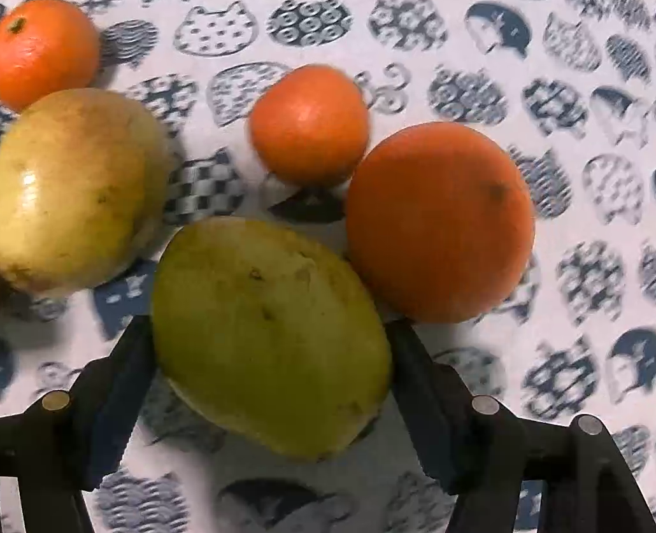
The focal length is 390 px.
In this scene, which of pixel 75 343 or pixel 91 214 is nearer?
pixel 91 214

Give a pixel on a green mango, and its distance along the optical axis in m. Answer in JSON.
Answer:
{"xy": [270, 336], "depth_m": 0.084}

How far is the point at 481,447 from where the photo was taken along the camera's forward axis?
0.070 m

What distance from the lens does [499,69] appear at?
165 mm

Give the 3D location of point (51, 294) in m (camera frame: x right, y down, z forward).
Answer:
(-0.090, 0.012, 0.107)

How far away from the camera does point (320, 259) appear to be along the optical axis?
9.7cm

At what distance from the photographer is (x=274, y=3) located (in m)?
0.164

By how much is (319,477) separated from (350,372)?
6.2 cm

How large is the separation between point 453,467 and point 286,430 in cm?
3.9

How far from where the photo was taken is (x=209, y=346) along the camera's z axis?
0.086 m

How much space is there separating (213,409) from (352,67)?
0.496 ft

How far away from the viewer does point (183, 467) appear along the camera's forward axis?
126mm

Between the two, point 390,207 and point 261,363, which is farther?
point 390,207

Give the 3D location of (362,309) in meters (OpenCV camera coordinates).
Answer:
(0.009, 0.010, 0.096)

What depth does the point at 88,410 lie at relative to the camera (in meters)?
0.068

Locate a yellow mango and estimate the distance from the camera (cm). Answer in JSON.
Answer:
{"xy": [73, 190], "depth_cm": 9.1}

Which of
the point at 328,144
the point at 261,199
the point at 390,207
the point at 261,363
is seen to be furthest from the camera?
the point at 261,199

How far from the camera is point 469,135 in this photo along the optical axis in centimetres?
10.8

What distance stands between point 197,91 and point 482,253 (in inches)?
5.44
